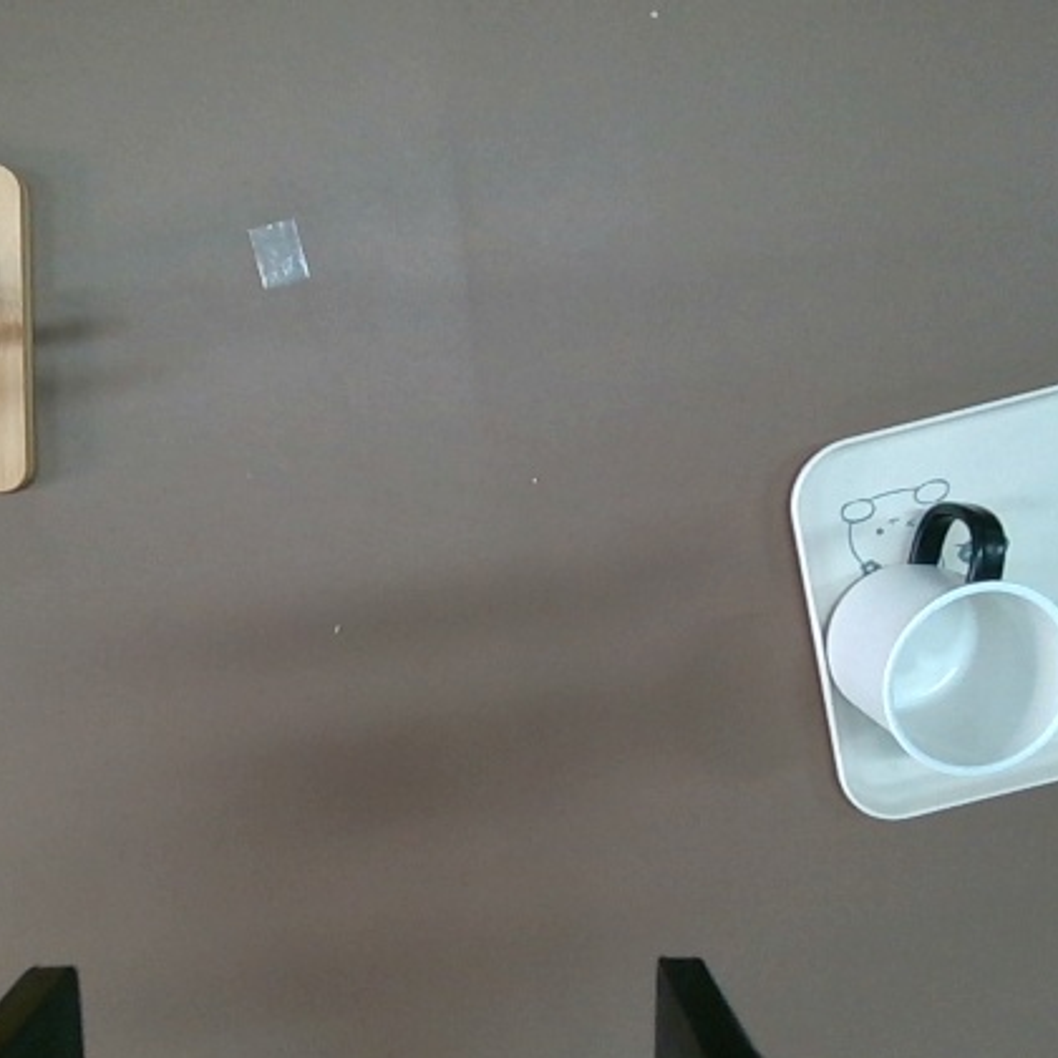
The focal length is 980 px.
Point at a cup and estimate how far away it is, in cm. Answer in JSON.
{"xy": [963, 666], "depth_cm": 53.4}
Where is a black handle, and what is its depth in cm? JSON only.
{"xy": [991, 542], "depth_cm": 45.2}
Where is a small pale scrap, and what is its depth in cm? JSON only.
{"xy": [280, 253], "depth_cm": 48.7}
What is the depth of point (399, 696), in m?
0.537
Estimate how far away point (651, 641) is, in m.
0.533
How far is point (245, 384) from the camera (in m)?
0.500
